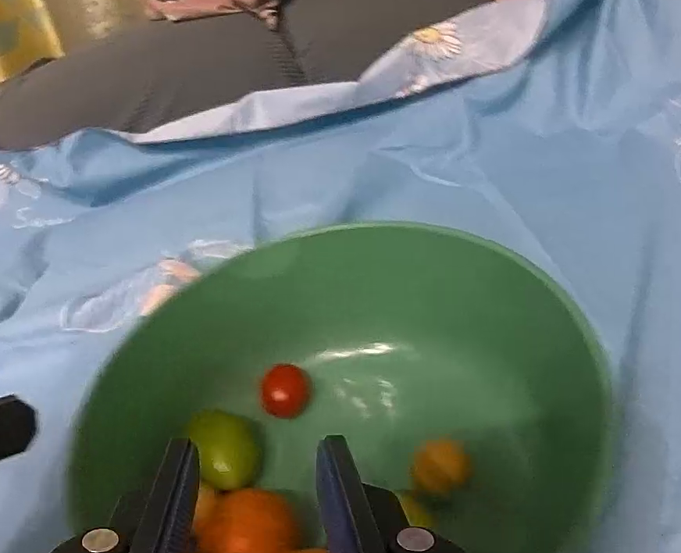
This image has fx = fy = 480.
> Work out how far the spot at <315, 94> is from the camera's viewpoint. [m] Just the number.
0.527
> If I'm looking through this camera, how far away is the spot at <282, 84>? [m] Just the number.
0.571
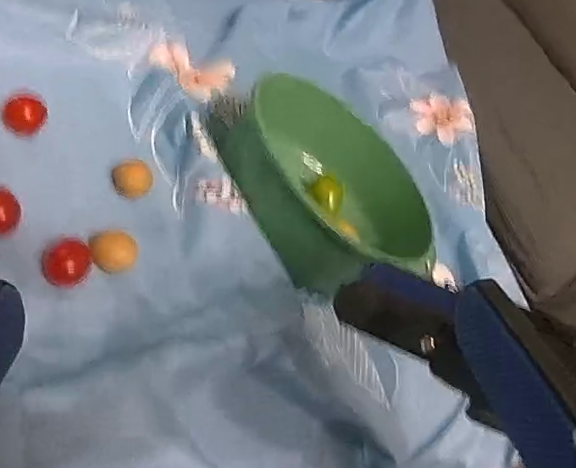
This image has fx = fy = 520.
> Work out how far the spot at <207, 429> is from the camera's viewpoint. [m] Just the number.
0.276
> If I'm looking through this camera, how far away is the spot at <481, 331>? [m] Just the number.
0.102
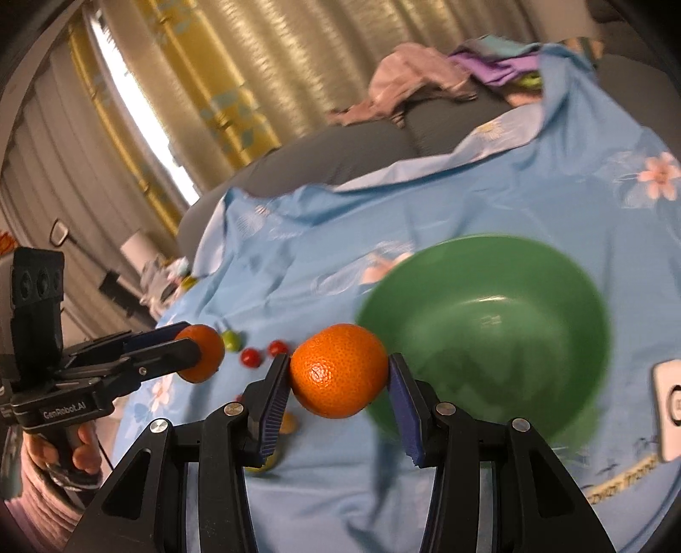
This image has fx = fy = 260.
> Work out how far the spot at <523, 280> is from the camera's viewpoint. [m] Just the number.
0.211
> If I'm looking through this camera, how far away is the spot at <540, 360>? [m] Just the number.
0.178
